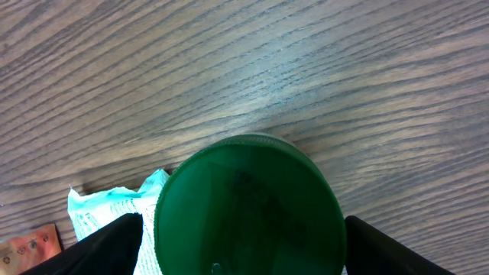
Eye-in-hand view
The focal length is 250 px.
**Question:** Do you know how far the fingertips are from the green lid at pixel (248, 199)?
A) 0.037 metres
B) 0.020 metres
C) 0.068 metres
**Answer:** B

